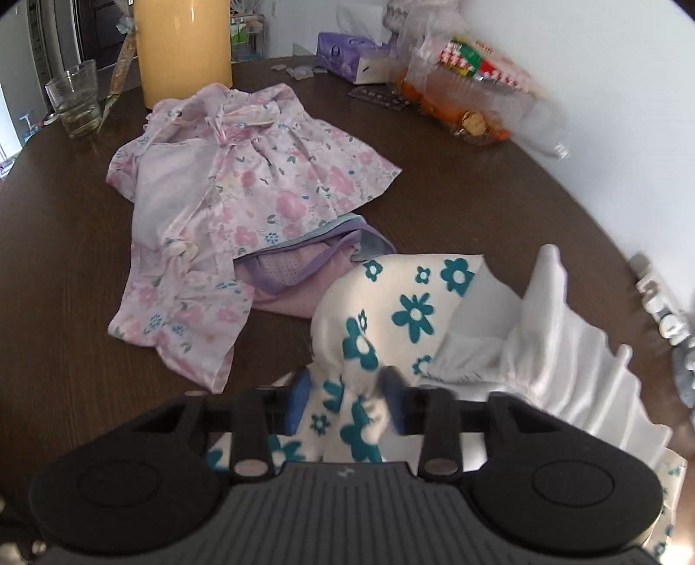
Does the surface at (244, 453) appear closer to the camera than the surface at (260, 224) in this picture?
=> Yes
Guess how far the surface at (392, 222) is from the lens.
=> 30.3 cm
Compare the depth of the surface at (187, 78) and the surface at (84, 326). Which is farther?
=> The surface at (187, 78)
